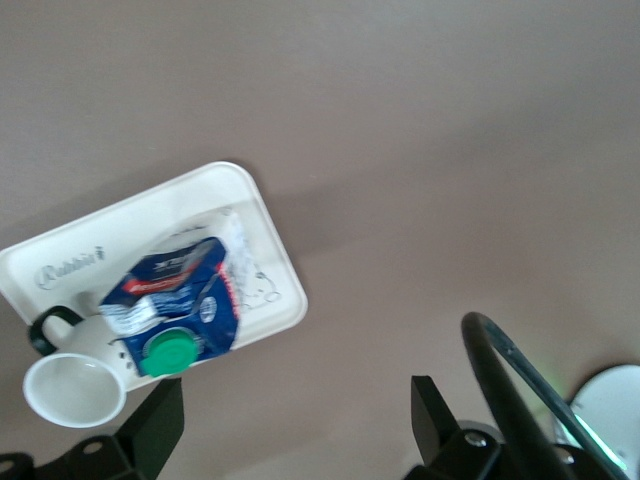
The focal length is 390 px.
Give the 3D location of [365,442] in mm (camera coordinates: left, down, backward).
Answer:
(-66, 307, -589)

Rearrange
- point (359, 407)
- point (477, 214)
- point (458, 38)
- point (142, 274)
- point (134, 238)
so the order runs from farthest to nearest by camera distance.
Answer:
point (359, 407), point (477, 214), point (134, 238), point (458, 38), point (142, 274)

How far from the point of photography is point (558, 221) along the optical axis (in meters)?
0.494

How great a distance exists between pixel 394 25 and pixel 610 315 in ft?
1.661

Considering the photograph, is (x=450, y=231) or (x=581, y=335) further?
(x=581, y=335)

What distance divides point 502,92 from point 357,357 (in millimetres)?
373

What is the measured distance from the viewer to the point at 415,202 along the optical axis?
0.461 metres

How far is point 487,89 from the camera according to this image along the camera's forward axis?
0.425 metres

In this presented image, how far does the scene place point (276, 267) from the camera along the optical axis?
1.521ft

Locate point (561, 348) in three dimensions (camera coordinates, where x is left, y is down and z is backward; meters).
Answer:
(-0.355, 0.159, -0.570)

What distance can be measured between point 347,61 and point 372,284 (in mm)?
261

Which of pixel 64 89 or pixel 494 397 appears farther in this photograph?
pixel 64 89

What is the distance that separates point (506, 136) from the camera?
446 millimetres

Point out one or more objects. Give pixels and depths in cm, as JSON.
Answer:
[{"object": "milk", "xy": [176, 299], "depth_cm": 25.3}]

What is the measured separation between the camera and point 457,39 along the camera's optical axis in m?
0.403

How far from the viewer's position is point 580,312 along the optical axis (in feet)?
1.806

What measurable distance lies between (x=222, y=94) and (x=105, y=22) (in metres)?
0.121

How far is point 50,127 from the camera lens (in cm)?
38.6
